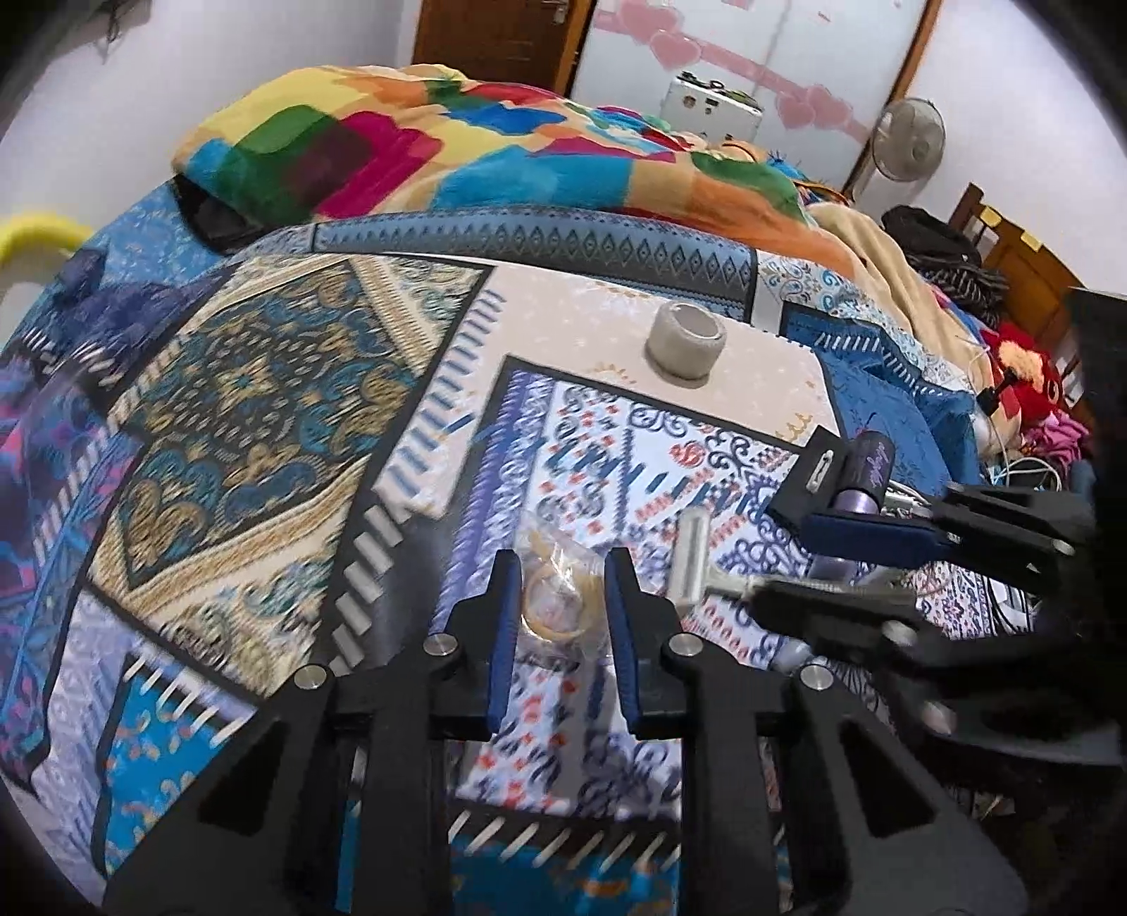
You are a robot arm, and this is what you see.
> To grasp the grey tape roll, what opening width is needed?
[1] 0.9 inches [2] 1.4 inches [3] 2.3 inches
2
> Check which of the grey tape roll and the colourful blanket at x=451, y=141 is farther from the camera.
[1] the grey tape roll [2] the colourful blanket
2
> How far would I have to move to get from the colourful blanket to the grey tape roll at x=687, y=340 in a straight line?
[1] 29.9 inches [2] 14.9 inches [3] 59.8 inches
2
